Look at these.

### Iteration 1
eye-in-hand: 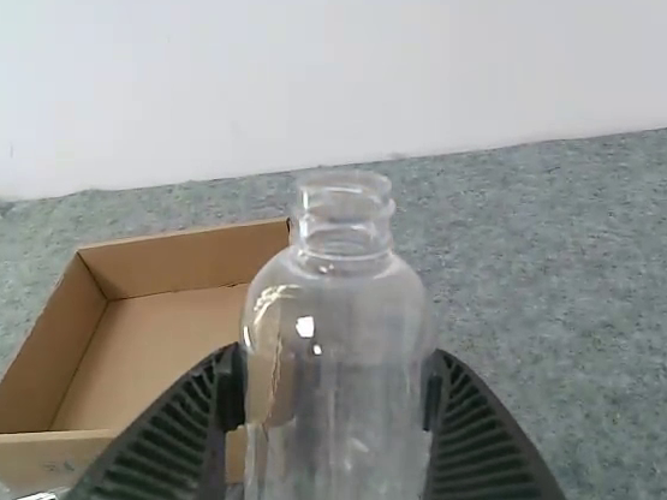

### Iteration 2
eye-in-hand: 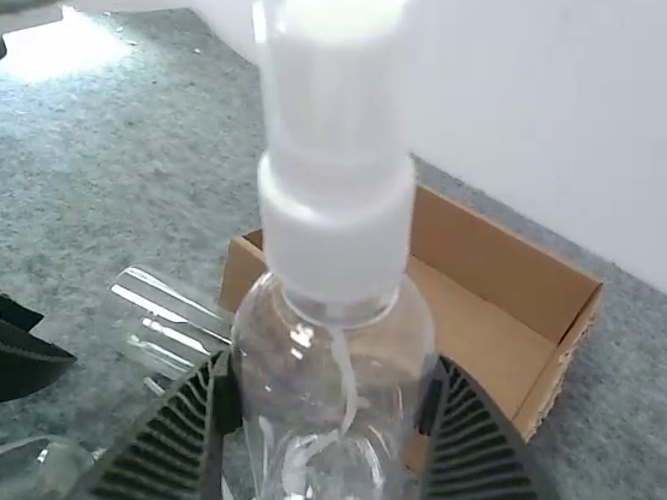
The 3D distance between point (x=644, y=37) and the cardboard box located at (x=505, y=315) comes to 216 millimeters.
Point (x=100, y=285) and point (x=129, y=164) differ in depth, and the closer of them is point (x=100, y=285).
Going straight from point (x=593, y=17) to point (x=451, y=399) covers 380 millimeters.
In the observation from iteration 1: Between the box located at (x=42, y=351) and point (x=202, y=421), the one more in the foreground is point (x=202, y=421).
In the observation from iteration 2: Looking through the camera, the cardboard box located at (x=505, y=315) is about 354 millimeters away.
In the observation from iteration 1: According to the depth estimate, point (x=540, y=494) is 82 millimeters from the camera.
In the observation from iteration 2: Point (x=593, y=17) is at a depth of 390 millimeters.
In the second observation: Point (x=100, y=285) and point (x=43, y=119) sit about 194 millimeters from each other.
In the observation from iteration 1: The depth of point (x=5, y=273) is 465 millimeters.
